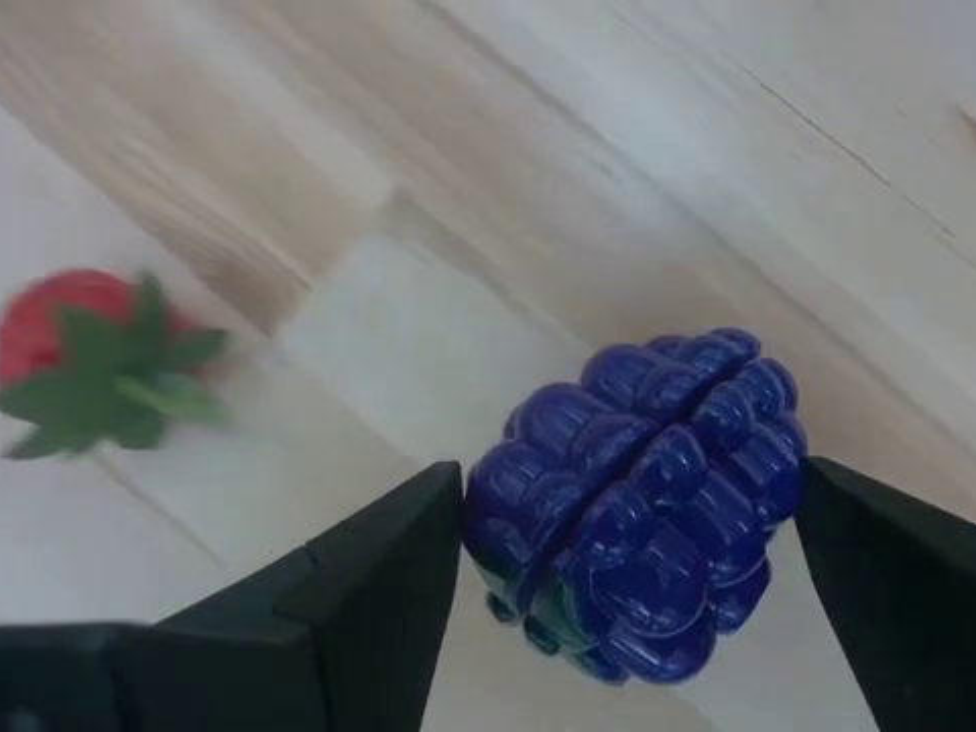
Pushing the strawberry located at (98, 352) from its left side in the image, would it travel toward the edge or the middle of the photo?
The middle
If you stood beside the camera facing the same way as the lens, which side is the strawberry located at (98, 352) on, left or right?
Left
